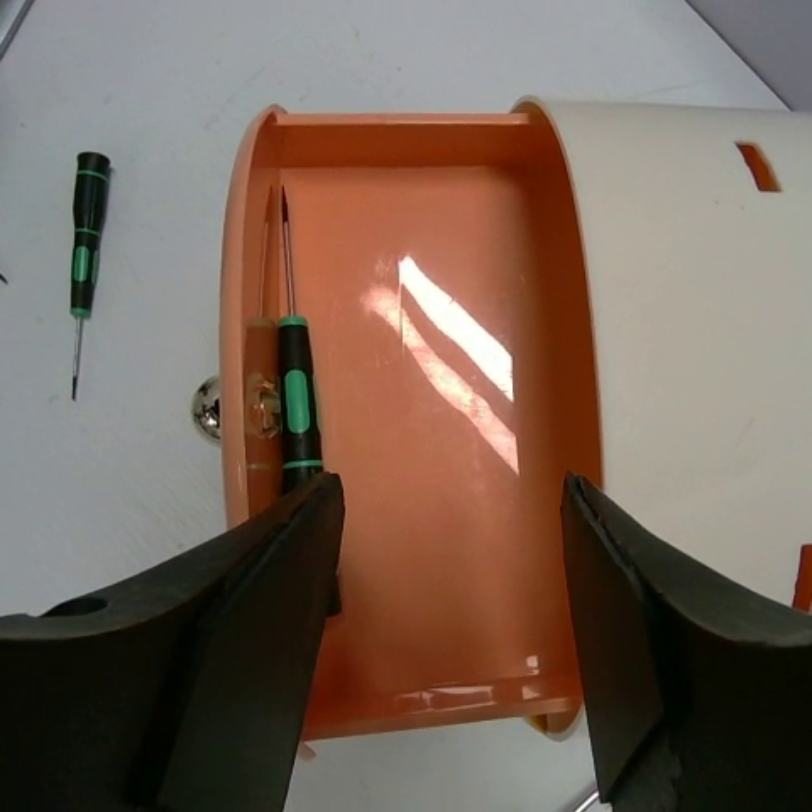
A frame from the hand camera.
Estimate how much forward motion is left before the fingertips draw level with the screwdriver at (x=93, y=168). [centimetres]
27.8 cm
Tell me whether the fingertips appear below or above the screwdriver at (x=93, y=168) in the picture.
Below
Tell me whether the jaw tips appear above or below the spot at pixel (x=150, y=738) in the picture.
Above
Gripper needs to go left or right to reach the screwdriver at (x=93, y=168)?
Left
